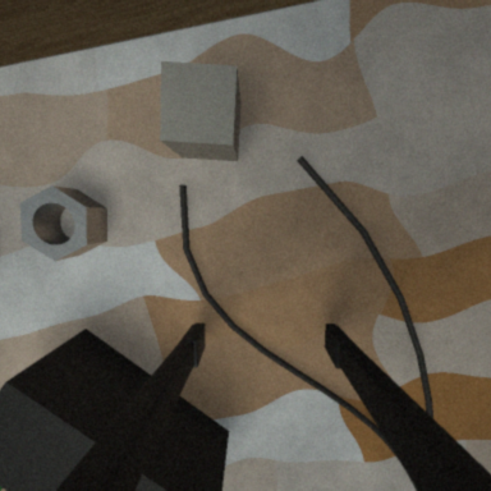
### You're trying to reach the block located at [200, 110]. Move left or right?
left

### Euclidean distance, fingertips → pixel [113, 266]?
about 11.4 cm

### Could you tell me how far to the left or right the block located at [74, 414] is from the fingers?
left 9.9 cm

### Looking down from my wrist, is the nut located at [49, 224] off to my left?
yep

